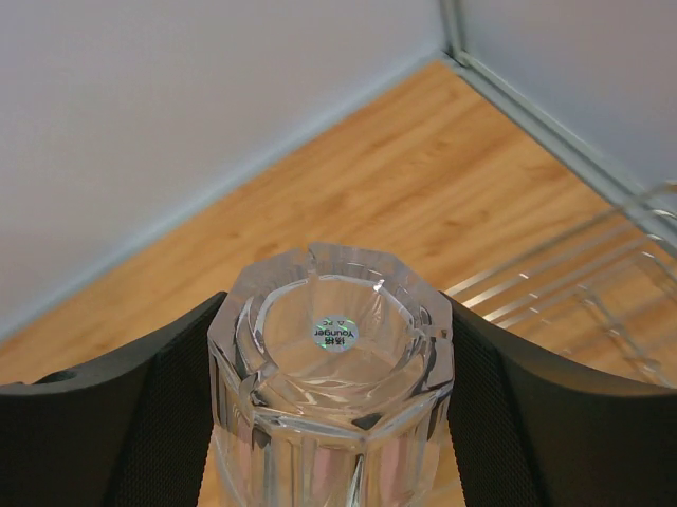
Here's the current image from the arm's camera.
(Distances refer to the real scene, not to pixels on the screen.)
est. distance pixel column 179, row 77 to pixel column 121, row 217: 0.25 m
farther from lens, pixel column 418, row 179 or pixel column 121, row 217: Pixel column 121, row 217
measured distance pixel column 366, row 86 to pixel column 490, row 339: 0.62 m
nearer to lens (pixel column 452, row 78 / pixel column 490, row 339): Pixel column 490, row 339
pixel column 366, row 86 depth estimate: 0.65 m
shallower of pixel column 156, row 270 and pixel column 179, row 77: Pixel column 179, row 77
